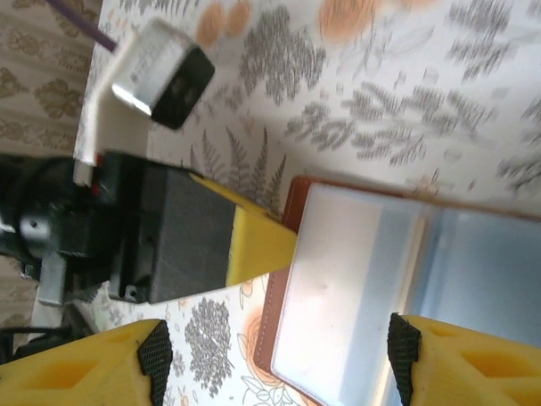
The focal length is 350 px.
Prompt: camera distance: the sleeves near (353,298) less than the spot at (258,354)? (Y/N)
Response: Y

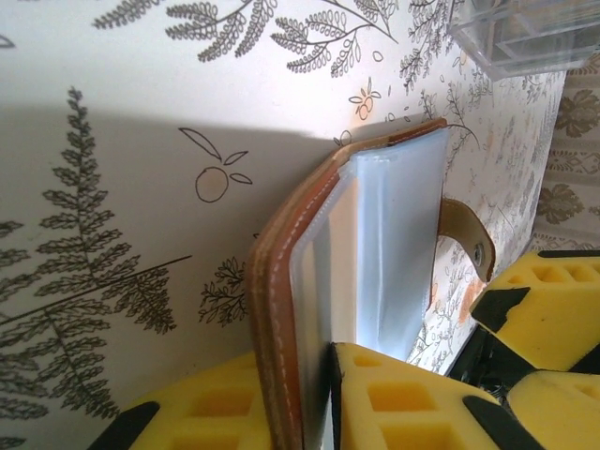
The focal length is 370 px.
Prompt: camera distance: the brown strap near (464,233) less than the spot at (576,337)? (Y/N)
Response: N

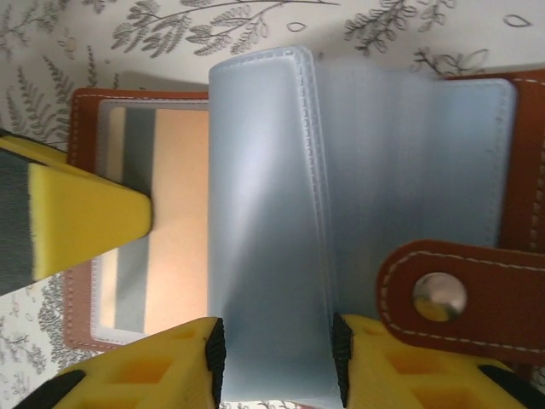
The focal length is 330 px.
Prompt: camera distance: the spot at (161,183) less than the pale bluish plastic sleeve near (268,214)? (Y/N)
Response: N

